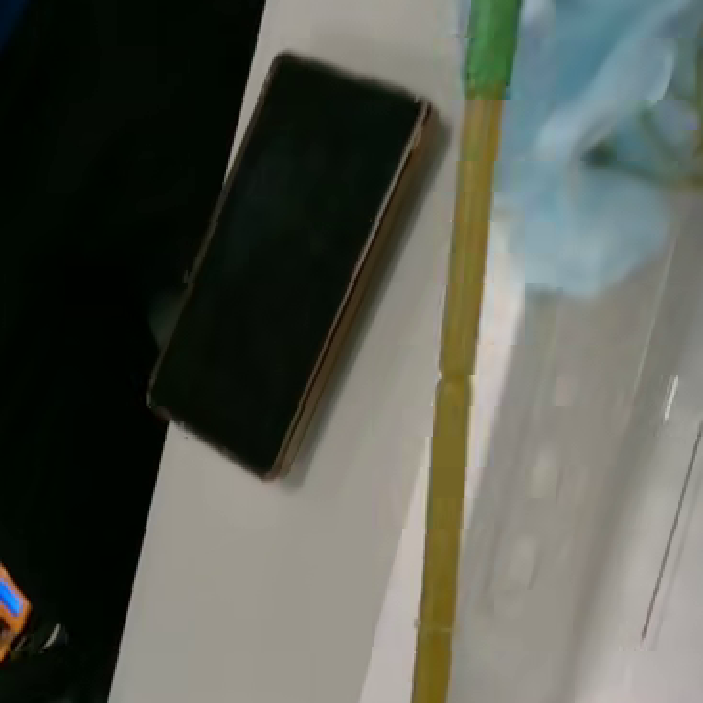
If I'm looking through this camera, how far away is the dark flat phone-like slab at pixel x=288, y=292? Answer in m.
Roughly 0.307 m
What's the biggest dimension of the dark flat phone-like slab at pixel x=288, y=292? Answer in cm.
Roughly 16.2 cm
